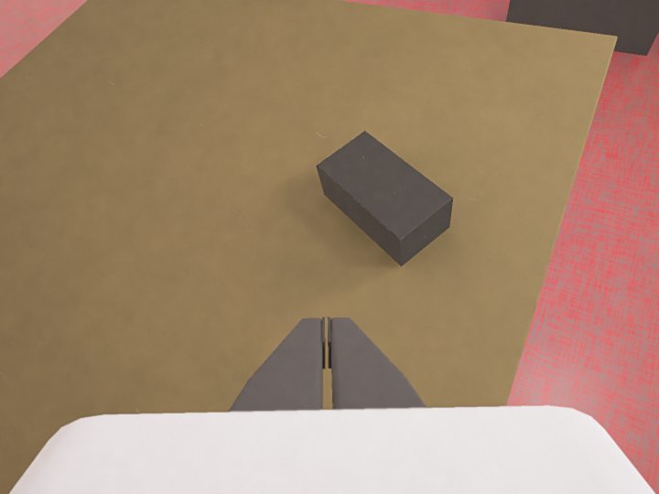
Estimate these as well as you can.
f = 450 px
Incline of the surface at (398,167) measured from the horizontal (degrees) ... 0°
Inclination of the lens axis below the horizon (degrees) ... 58°
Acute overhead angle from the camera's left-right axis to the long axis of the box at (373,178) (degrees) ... 52°
